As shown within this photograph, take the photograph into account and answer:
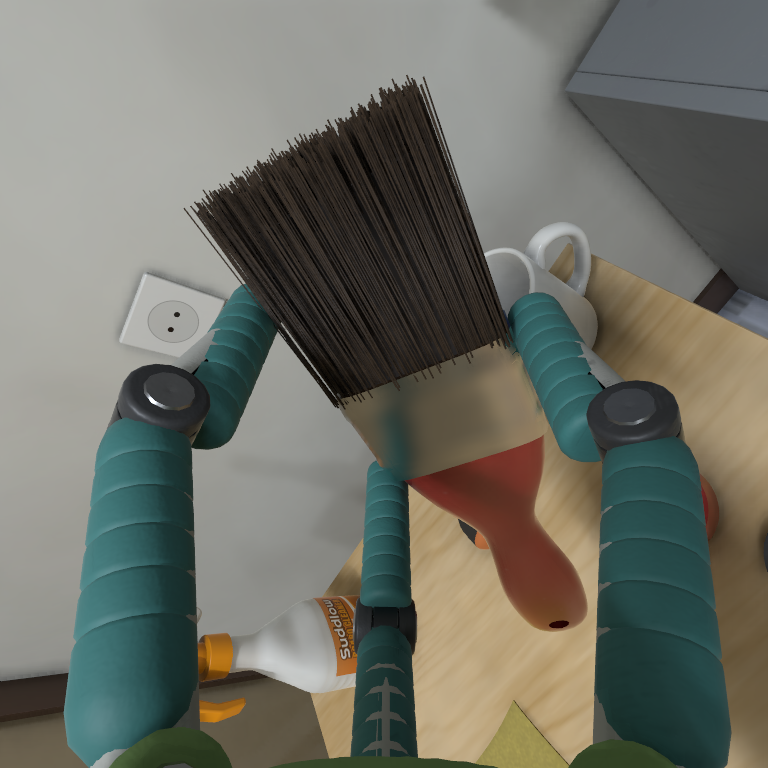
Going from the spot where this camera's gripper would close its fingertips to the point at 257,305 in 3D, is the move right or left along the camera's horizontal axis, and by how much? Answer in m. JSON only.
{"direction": "left", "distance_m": 0.032}

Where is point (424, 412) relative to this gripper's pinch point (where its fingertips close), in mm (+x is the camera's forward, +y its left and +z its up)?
(-3, -9, -6)

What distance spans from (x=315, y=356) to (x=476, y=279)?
43 millimetres

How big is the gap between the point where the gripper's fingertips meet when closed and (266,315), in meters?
0.040

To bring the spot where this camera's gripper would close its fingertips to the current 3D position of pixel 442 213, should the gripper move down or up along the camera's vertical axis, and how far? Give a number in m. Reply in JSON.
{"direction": "up", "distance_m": 0.037}

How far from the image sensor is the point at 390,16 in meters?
0.439

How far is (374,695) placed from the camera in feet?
0.338

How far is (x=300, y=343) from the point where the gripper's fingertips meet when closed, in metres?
0.029

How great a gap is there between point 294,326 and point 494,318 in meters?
0.047

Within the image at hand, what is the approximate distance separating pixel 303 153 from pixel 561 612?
0.647ft

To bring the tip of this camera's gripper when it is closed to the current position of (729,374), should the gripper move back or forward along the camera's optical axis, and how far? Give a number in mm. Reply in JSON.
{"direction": "forward", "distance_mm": 171}

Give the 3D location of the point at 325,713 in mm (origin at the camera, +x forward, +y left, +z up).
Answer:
(523, 65, -366)

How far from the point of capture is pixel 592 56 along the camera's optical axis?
1.704ft

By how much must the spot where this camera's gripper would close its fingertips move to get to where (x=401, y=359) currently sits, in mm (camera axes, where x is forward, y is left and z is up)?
(-12, -2, 8)

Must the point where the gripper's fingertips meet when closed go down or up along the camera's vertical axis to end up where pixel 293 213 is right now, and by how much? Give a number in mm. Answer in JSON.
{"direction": "up", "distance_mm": 37}

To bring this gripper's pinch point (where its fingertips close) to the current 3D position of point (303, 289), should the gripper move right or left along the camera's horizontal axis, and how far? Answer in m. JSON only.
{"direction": "left", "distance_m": 0.021}

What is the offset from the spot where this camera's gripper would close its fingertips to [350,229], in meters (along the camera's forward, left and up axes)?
(-0.030, 0.009, 0.035)

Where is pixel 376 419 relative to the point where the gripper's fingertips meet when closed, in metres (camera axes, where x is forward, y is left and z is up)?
(0.000, 0.004, -0.008)

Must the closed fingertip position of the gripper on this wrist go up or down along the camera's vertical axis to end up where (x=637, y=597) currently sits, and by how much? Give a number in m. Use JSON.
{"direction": "down", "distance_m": 0.025}

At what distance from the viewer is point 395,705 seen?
101 mm
